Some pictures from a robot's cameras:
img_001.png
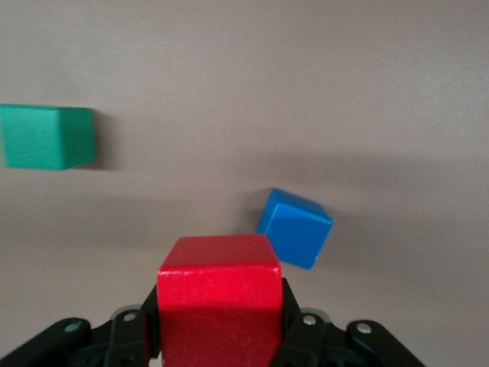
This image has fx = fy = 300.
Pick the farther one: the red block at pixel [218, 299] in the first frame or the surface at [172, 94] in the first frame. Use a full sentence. Of the two, the red block at pixel [218, 299] in the first frame and the surface at [172, 94] in the first frame, the farther is the surface at [172, 94] in the first frame.
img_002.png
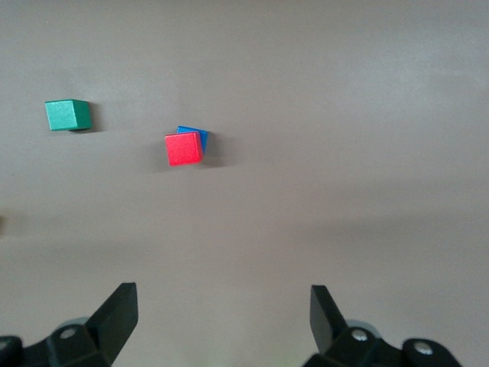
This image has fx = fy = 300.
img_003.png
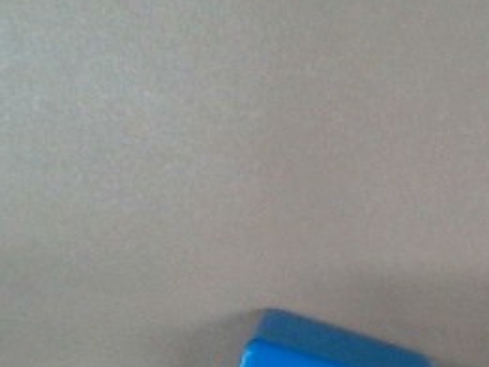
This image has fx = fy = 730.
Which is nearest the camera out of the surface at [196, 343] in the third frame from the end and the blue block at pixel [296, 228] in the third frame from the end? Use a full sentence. Comparing how far the surface at [196, 343] in the third frame from the end and the blue block at pixel [296, 228] in the third frame from the end are from the camera, the nearer is the surface at [196, 343] in the third frame from the end.
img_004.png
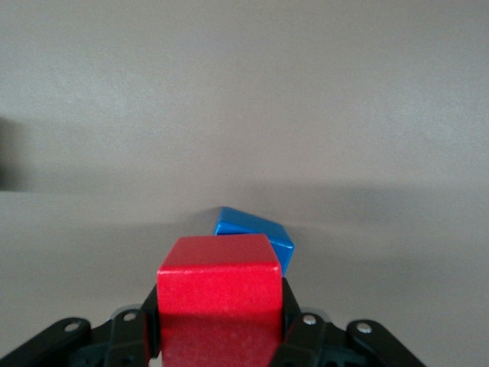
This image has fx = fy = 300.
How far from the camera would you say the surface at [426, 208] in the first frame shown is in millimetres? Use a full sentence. The camera sees the surface at [426, 208] in the first frame shown at a depth of 286 millimeters.
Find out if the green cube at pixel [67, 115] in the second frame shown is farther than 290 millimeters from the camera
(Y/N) Y
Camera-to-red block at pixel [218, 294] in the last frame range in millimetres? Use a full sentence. The range from the camera to the red block at pixel [218, 294] in the last frame is 123 millimeters.
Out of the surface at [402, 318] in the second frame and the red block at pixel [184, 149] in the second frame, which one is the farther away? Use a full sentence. Between the surface at [402, 318] in the second frame and the red block at pixel [184, 149] in the second frame, the greater distance from the camera belongs to the surface at [402, 318] in the second frame.
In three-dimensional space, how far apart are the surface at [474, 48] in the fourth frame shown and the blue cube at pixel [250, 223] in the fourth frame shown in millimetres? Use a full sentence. A straight line from the surface at [474, 48] in the fourth frame shown to the blue cube at pixel [250, 223] in the fourth frame shown would be 208 millimeters long.
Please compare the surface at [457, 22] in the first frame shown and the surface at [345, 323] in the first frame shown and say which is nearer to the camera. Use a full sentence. For the surface at [457, 22] in the first frame shown versus the surface at [345, 323] in the first frame shown, closer to the camera is the surface at [457, 22] in the first frame shown.
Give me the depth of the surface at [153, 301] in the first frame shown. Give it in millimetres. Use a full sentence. The picture puts the surface at [153, 301] in the first frame shown at a depth of 130 millimeters.
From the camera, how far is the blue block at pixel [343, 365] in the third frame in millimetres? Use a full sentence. The blue block at pixel [343, 365] in the third frame has a depth from the camera of 165 millimeters.
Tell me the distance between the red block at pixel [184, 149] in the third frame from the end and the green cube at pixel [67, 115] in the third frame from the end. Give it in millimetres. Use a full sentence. The direct distance between the red block at pixel [184, 149] in the third frame from the end and the green cube at pixel [67, 115] in the third frame from the end works out to 218 millimeters.
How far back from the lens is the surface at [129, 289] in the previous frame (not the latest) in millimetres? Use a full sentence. The distance between the lens and the surface at [129, 289] in the previous frame (not the latest) is 213 millimeters.
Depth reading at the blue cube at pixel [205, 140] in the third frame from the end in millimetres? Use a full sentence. From the lens, the blue cube at pixel [205, 140] in the third frame from the end is about 534 millimeters away.
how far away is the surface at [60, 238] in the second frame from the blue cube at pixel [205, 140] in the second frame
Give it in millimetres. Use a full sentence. Measured point to point, the blue cube at pixel [205, 140] in the second frame and the surface at [60, 238] in the second frame are 364 millimeters apart.
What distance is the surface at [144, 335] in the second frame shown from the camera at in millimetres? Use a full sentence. From the lens, the surface at [144, 335] in the second frame shown is about 641 millimeters away.
